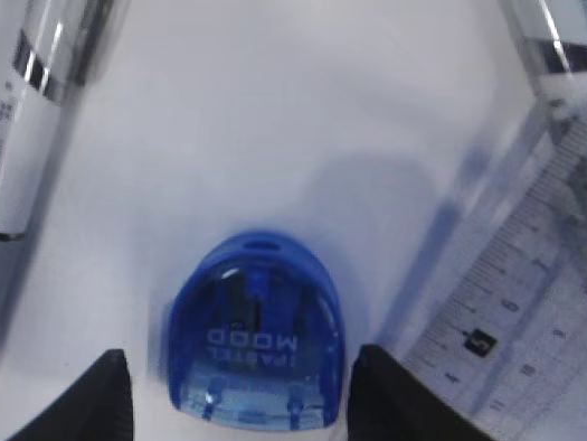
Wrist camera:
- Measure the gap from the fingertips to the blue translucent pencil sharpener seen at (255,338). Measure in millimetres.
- about 16 millimetres
